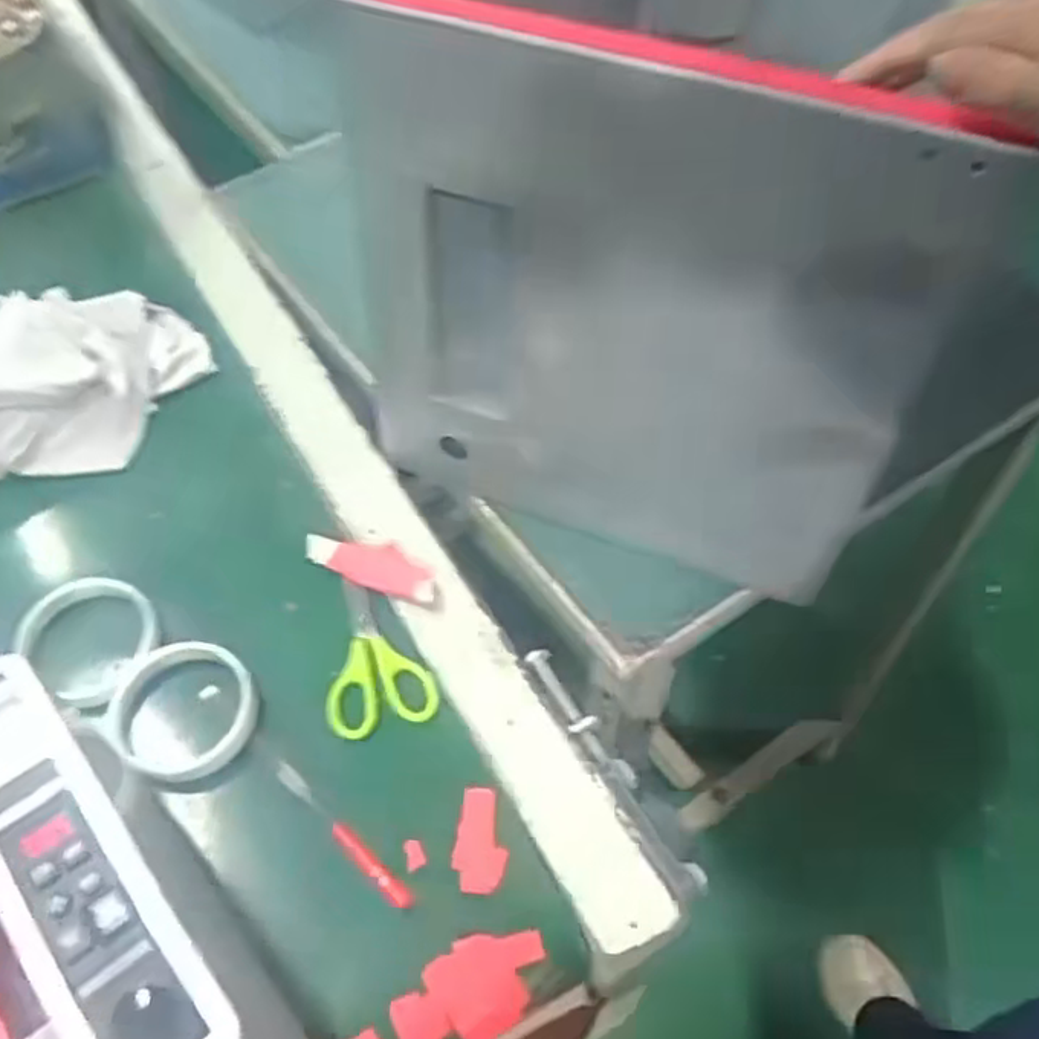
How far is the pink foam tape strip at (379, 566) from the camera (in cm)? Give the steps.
Endpoints: (305, 542), (435, 586)
Physical size ≈ 8.9 cm
Size in the image = sqrt((435 - 305)^2 + (586 - 542)^2) = 137 px
Focal length ≈ 960 px
Distance from the camera = focal length * physical size / size in the image = 960 * 8.9 / 137 = 62.4 cm
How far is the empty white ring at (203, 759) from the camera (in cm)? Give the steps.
Endpoints: (105, 715), (260, 715)
Physical size ≈ 9.1 cm
Size in the image = 260 - 105 = 155 px
Distance from the camera = focal length * physical size / size in the image = 960 * 9.1 / 155 = 56.4 cm
